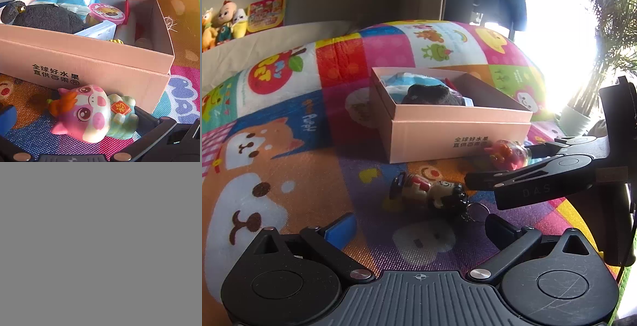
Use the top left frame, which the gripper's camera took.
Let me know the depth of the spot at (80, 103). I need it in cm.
11.3cm.

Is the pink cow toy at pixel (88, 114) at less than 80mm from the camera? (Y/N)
N.

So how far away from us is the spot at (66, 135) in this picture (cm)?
13.9cm.

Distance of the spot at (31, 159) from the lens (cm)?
5.2cm.

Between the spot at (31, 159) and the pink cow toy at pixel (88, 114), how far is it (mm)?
59mm.

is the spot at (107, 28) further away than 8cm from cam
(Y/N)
Y.

